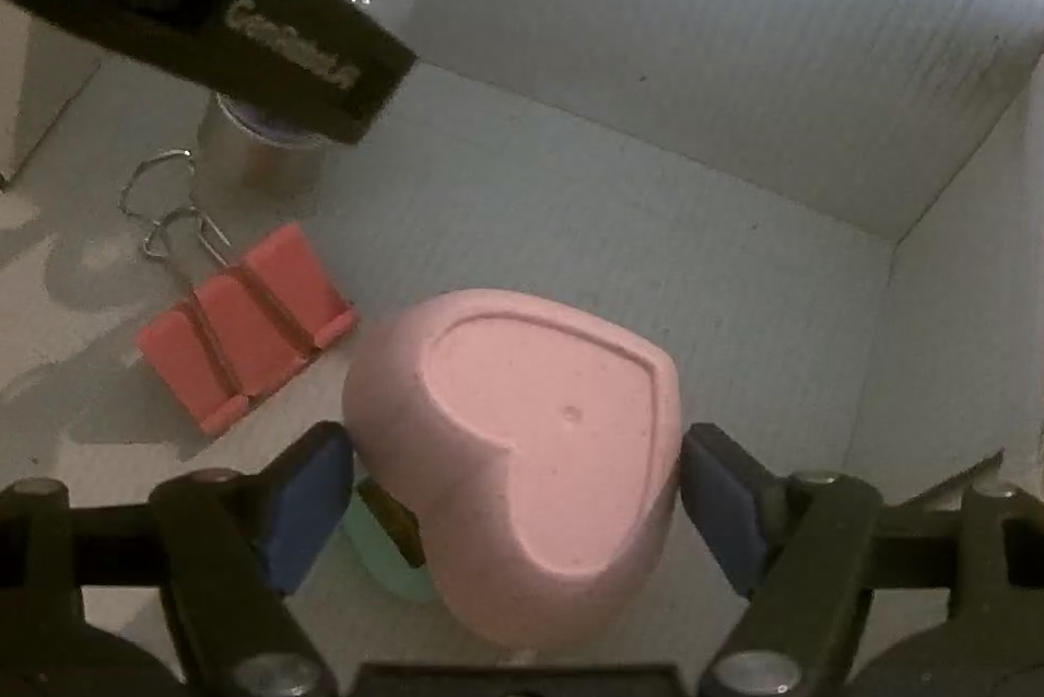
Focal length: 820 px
Starting at the middle of the photo, does the path to the coral-red binder clip head towards or away from the right border?
[a] towards
[b] away from
[b]
If the camera pans left, does the coral-red binder clip leave the frame earlier or later than whatever is at the centre right now?
[a] earlier
[b] later
[b]
